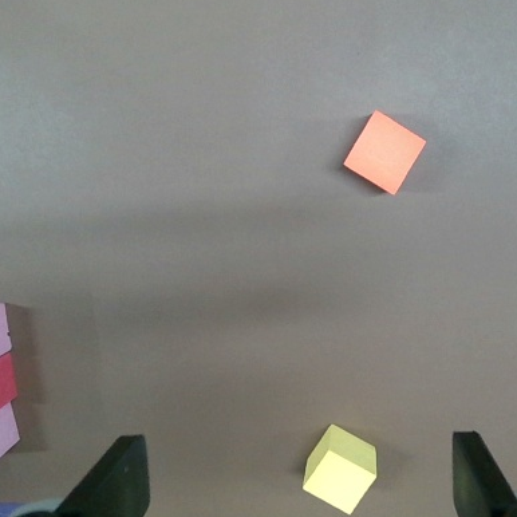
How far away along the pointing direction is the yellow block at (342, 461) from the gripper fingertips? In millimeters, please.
391 millimeters
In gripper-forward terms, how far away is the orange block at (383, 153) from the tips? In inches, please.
14 inches
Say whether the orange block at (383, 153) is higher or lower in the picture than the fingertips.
Higher
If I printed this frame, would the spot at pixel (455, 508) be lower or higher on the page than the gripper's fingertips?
Lower
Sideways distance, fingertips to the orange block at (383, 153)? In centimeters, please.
6 centimeters right
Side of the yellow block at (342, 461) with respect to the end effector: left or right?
Right
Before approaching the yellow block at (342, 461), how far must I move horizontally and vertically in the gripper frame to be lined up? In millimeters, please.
22 millimeters right and 220 millimeters down
